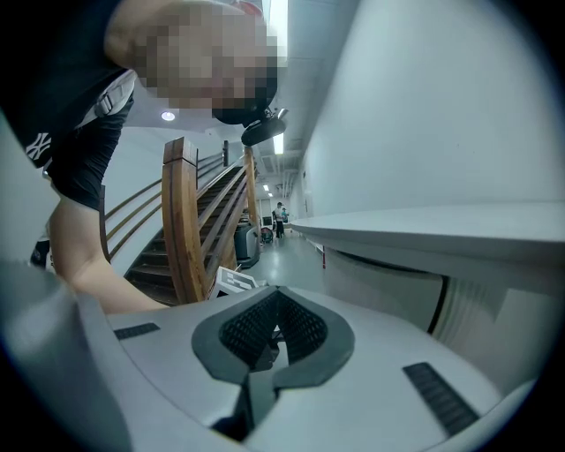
Point (354, 108) nearer to the lens than point (319, 108)? Yes or no?
Answer: Yes.
Locate the wooden staircase with one point.
Answer: (190, 220)
